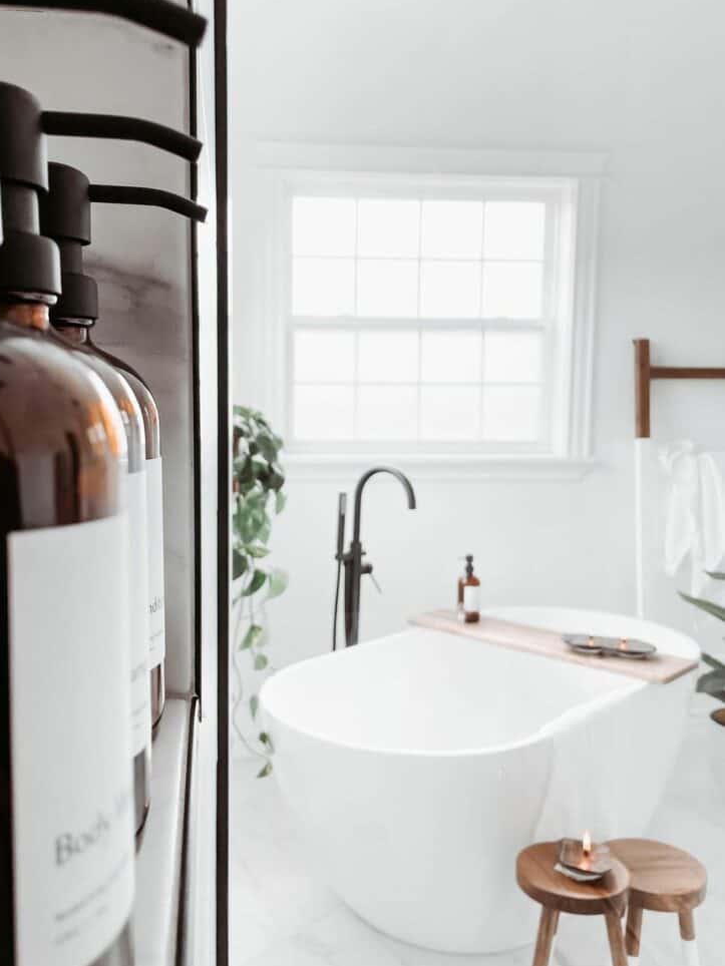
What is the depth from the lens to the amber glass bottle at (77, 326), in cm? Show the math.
Edge pixels: (48, 174), (163, 658)
True size across the line of sight ≈ 20.9 cm
Apparent size = sqrt((163 - 48)^2 + (658 - 174)^2) = 497 px
Focal length ≈ 870 px
Distance from the camera = focal length * true size / apparent size = 870 * 20.9 / 497 = 36.6 cm
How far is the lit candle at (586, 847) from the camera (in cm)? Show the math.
Edge pixels: (586, 830), (586, 867)
True size across the line of sight ≈ 7.3 cm
Apparent size = 867 - 830 = 37 px
Distance from the camera = focal length * true size / apparent size = 870 * 7.3 / 37 = 171.6 cm
